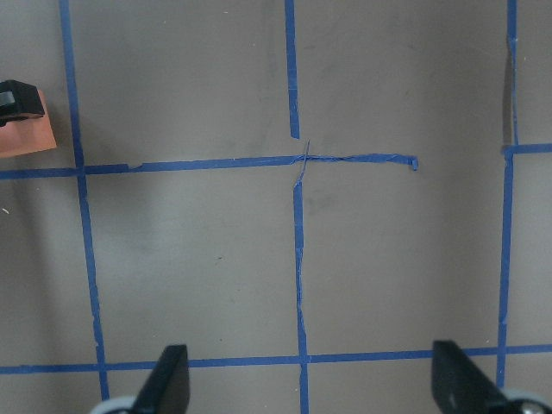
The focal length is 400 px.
- Am I, at my fingertips, closer than 6 inches to the orange block? Write 1 for yes and 0 for no.
- 0
